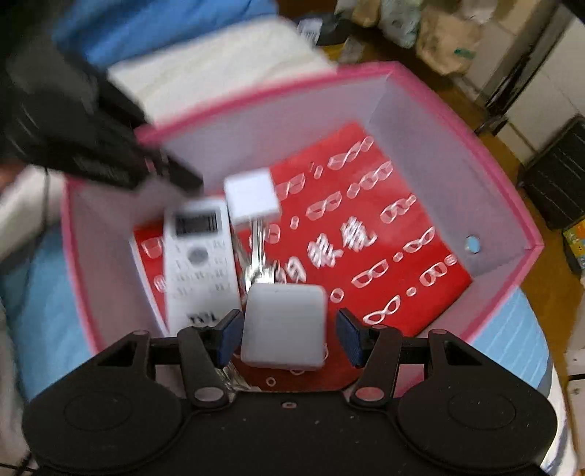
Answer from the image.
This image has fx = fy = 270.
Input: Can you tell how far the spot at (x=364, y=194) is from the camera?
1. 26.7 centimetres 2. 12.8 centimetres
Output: 1
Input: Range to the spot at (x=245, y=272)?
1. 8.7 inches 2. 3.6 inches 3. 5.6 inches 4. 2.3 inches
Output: 1
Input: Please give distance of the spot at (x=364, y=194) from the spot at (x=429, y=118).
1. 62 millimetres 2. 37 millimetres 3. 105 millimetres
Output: 3
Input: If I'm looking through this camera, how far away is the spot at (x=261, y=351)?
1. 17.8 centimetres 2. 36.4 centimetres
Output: 1
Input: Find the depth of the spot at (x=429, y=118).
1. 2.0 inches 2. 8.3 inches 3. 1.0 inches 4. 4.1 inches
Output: 2
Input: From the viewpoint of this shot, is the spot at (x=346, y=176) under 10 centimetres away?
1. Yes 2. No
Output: 2
